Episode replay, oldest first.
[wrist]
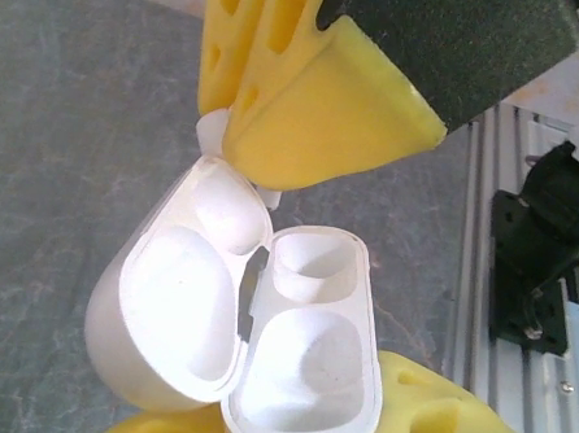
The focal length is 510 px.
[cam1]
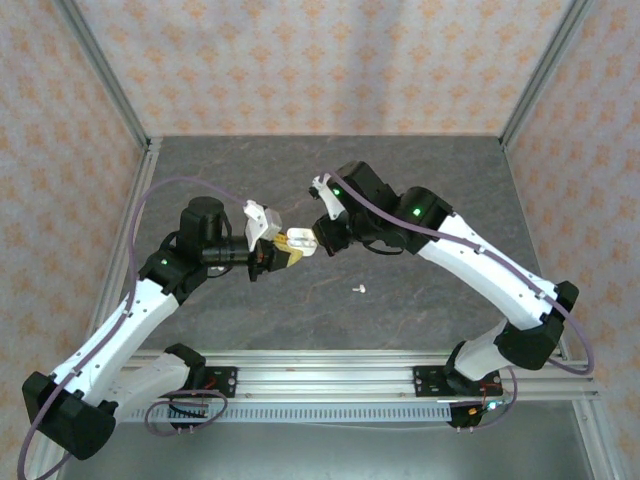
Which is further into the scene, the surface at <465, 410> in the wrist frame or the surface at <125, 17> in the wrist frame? The surface at <125, 17> in the wrist frame
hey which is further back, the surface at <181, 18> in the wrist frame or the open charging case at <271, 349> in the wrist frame The surface at <181, 18> in the wrist frame
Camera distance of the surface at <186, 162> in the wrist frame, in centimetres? 52.3 centimeters
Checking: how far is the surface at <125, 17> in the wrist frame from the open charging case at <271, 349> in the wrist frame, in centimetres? 72.0 centimeters
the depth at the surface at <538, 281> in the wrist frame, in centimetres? 48.0 centimeters
